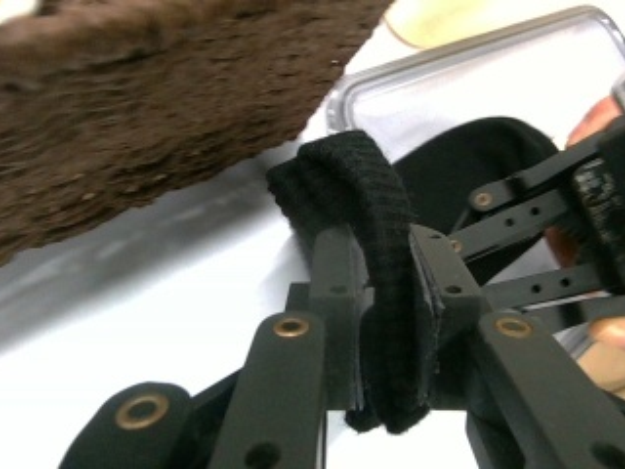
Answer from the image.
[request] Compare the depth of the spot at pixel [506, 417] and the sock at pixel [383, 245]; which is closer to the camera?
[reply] Measured from the camera, the closer of the spot at pixel [506, 417] and the sock at pixel [383, 245] is the spot at pixel [506, 417].
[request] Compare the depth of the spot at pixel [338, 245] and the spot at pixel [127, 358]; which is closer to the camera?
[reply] Measured from the camera, the closer of the spot at pixel [338, 245] and the spot at pixel [127, 358] is the spot at pixel [338, 245].
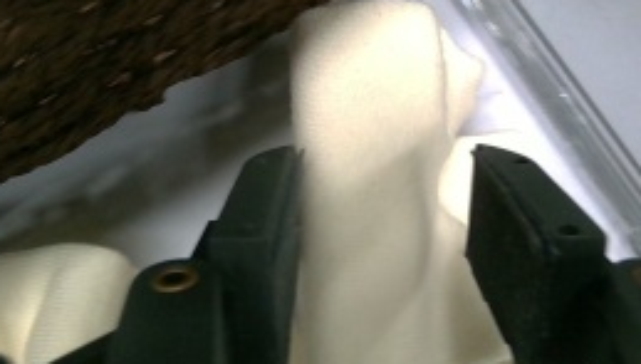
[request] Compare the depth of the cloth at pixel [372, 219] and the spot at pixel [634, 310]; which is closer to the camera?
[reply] Measured from the camera, the closer of the cloth at pixel [372, 219] and the spot at pixel [634, 310] is the spot at pixel [634, 310].
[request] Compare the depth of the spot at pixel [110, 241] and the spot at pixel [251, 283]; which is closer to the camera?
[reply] Measured from the camera, the closer of the spot at pixel [110, 241] and the spot at pixel [251, 283] is the spot at pixel [251, 283].
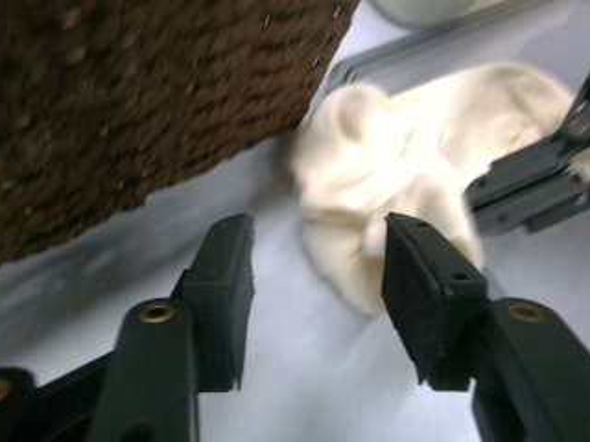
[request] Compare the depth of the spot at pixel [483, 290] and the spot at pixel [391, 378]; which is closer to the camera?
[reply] Measured from the camera, the closer of the spot at pixel [483, 290] and the spot at pixel [391, 378] is the spot at pixel [483, 290].
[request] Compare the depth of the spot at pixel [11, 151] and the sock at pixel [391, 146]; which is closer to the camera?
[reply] Measured from the camera, the closer of the spot at pixel [11, 151] and the sock at pixel [391, 146] is the spot at pixel [11, 151].
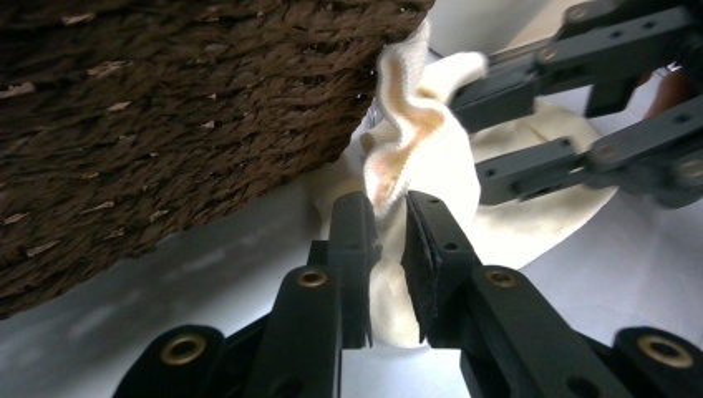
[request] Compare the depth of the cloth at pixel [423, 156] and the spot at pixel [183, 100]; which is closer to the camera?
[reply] Measured from the camera, the closer of the cloth at pixel [423, 156] and the spot at pixel [183, 100] is the spot at pixel [183, 100].
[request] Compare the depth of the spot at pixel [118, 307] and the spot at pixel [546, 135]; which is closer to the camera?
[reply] Measured from the camera, the closer of the spot at pixel [118, 307] and the spot at pixel [546, 135] is the spot at pixel [118, 307].
